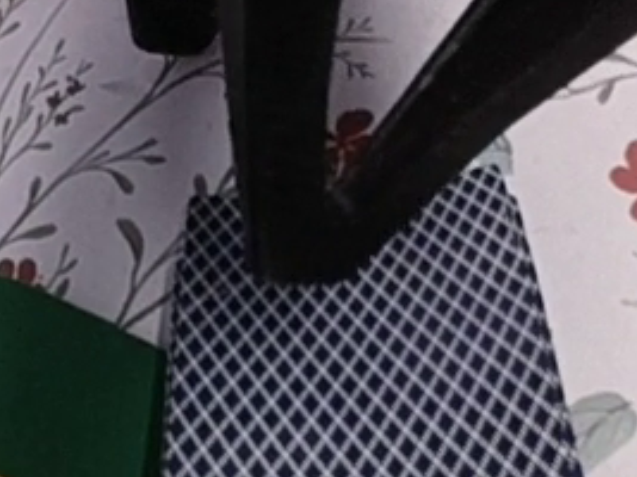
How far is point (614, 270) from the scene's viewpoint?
146 millimetres

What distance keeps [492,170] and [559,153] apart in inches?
0.68

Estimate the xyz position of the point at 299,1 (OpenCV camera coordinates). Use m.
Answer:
(-0.002, -0.025, 0.082)

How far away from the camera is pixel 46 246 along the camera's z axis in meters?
0.16

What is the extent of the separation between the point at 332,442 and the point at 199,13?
0.327 feet

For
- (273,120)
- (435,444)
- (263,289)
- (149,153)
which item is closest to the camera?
(273,120)

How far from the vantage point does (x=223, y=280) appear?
0.14 meters

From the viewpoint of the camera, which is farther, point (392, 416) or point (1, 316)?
point (1, 316)

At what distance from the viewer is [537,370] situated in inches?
4.88

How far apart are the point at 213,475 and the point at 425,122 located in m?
0.06

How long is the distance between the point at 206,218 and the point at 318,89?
0.06 metres

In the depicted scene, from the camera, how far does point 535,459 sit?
0.376ft

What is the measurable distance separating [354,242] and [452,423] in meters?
0.03

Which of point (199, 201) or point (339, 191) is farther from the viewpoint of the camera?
point (199, 201)

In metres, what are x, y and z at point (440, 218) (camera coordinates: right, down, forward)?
(0.022, -0.004, 0.144)

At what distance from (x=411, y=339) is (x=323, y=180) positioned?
3.7cm

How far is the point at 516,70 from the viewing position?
0.10 meters

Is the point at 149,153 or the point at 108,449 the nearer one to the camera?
the point at 108,449

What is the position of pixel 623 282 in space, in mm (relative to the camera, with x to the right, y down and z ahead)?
(57, 8, 145)

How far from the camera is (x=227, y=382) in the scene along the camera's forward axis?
0.13m

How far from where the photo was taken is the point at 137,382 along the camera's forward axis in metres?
0.14

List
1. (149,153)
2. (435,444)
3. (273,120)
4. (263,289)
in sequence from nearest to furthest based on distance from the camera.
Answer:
(273,120) → (435,444) → (263,289) → (149,153)

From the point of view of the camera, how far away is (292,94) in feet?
0.30
